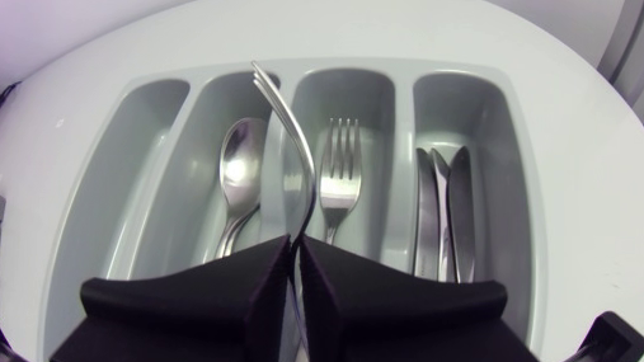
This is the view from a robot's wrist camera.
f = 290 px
**Which is farther from the spot the photo was taken from, the surface at x=507, y=132 or the surface at x=475, y=187?
A. the surface at x=475, y=187 B. the surface at x=507, y=132**
A. the surface at x=475, y=187

**Of the surface at x=464, y=249 and the surface at x=428, y=151, is the latter farther from the camera?
A. No B. Yes**
B. Yes

**Estimate the camera's range to the surface at x=83, y=215.
A. 4.0 cm B. 2.0 cm C. 15.6 cm D. 7.9 cm**
C. 15.6 cm

**Which one is deeper in the image, the surface at x=422, y=81 or the surface at x=130, y=78?
A. the surface at x=422, y=81 B. the surface at x=130, y=78**
B. the surface at x=130, y=78

**Using depth, how far is the surface at x=507, y=132 from the surface at x=475, y=187?
A. 4.6 cm B. 8.3 cm**
A. 4.6 cm

**Estimate, in the real 3D scene, the distance from the surface at x=130, y=78 to the surface at x=428, y=151.
A. 23.3 cm B. 36.9 cm C. 14.7 cm**
B. 36.9 cm

